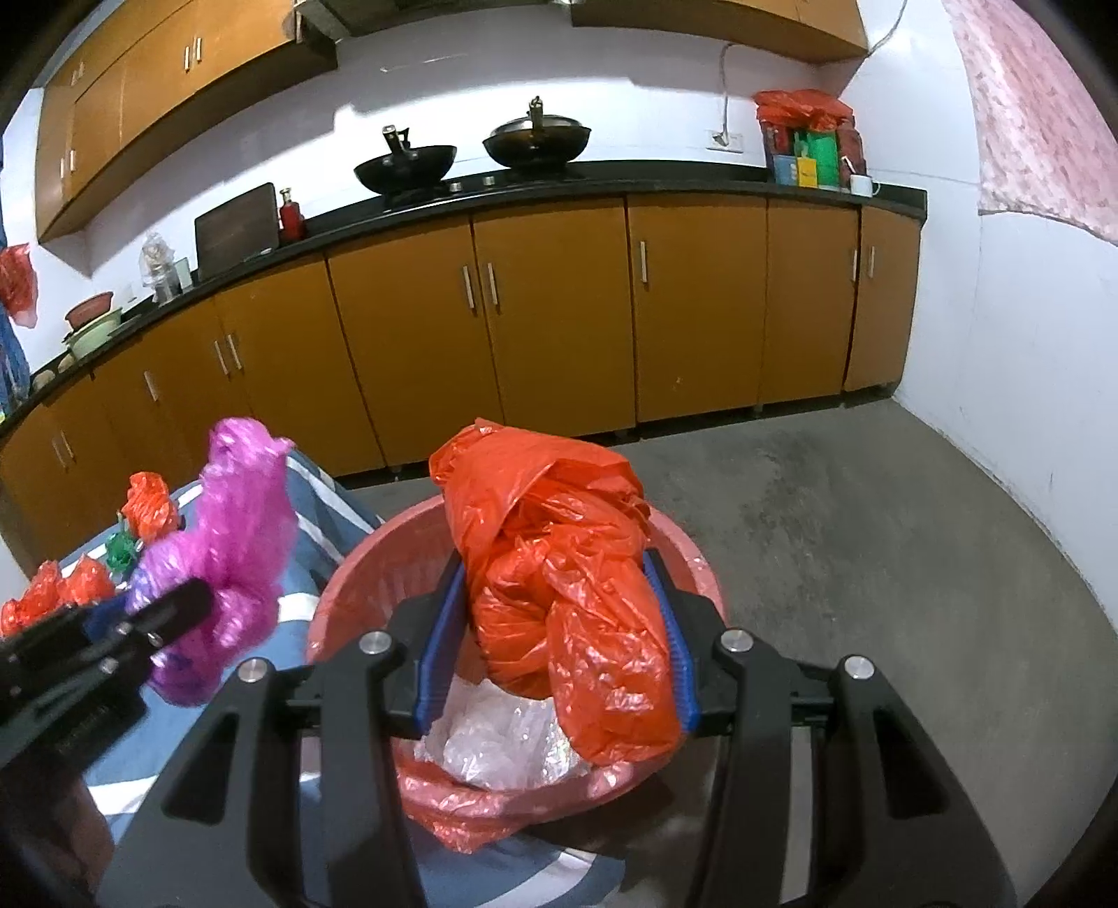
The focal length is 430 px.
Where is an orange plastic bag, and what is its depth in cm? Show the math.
Position in the image: (549, 518)
Edges: (472, 615), (641, 567)
Size in pixels = sqrt((641 - 472)^2 + (615 - 567)^2) = 176 px
Physical size: about 4.3 cm
Depth = focal length * physical size / size in pixels = 430 * 4.3 / 176 = 10.5 cm
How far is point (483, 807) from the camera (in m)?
0.147
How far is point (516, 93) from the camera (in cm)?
110.1
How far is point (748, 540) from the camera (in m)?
0.900
